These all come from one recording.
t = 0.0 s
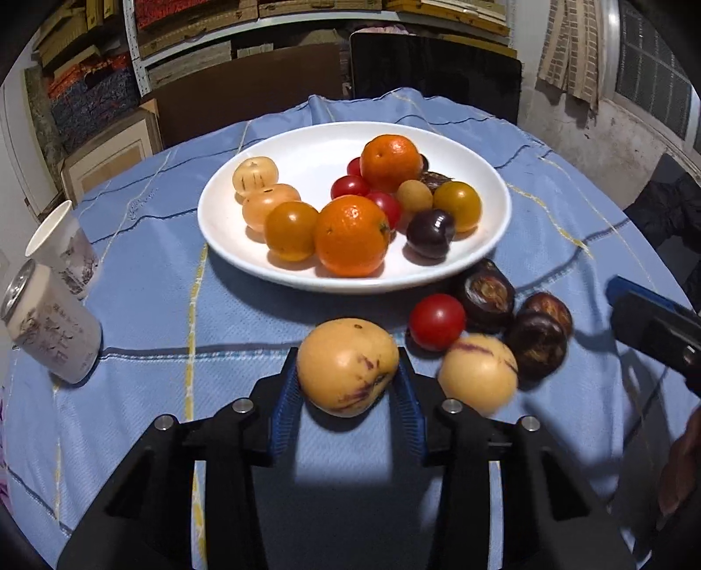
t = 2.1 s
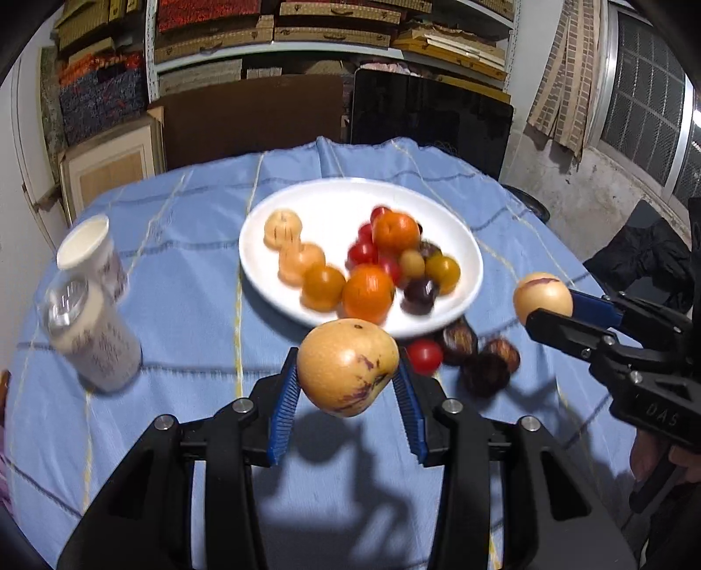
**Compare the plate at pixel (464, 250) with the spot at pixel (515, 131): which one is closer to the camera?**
The closer one is the plate at pixel (464, 250).

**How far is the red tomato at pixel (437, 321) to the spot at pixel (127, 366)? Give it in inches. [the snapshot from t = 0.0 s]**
Close to 7.9 inches.

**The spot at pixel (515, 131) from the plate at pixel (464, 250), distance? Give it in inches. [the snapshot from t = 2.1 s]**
roughly 64.2 inches

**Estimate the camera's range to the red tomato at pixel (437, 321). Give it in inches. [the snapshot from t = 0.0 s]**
The camera is 5.0 inches from the red tomato at pixel (437, 321).

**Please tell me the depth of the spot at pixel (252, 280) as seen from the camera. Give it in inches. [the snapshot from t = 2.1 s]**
Looks like 8.4 inches.

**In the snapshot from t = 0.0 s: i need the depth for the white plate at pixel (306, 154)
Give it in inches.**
It's roughly 10.7 inches from the lens.

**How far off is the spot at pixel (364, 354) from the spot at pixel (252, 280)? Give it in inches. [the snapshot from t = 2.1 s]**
I get 5.9 inches.

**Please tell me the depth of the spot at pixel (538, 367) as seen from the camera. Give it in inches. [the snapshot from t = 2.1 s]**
Depth: 8.2 inches.

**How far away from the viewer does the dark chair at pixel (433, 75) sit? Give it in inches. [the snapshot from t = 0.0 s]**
The depth is 35.1 inches.

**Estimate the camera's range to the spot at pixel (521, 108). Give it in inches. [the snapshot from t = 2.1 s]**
About 43.3 inches.

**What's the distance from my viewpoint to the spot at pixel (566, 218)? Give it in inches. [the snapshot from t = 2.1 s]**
Roughly 43.5 inches from the viewpoint.

